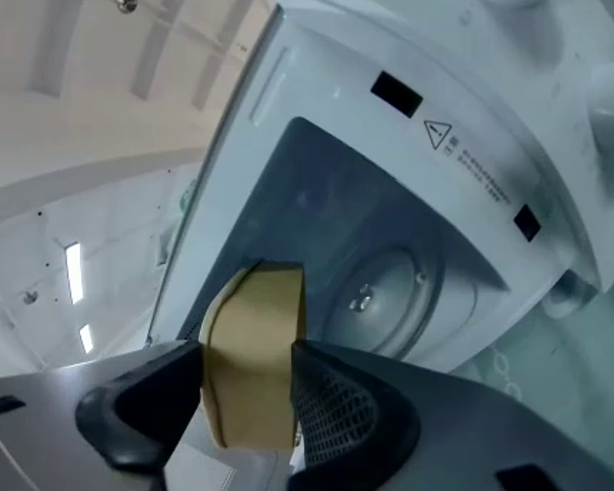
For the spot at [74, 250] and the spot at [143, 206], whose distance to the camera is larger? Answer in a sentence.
Looking at the spot at [74, 250] and the spot at [143, 206], the one further back is the spot at [143, 206].

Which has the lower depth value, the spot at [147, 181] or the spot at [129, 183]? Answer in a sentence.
Depth-wise, of the spot at [147, 181] and the spot at [129, 183], the nearer is the spot at [129, 183].

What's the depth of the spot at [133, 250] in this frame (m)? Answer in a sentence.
Measured from the camera, the spot at [133, 250] is 4.29 m away.

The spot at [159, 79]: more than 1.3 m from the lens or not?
Yep.

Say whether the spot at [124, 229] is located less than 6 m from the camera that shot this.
Yep.

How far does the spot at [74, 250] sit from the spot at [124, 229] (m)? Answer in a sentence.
The actual distance between the spot at [124, 229] and the spot at [74, 250] is close to 2.31 m.

